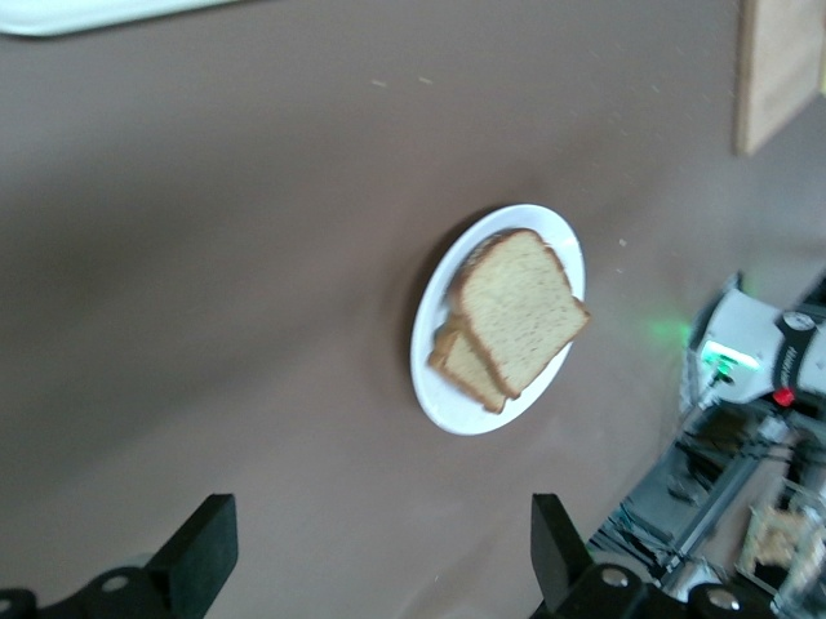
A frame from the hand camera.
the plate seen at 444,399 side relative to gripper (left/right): Right
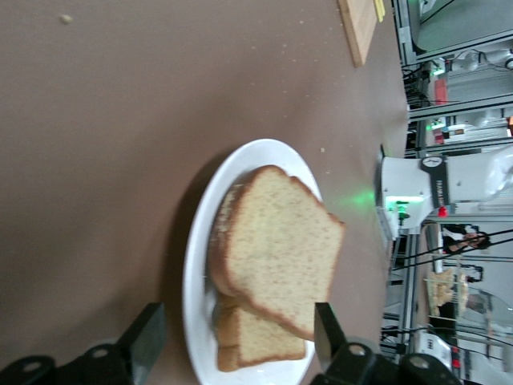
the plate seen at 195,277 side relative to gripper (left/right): Left
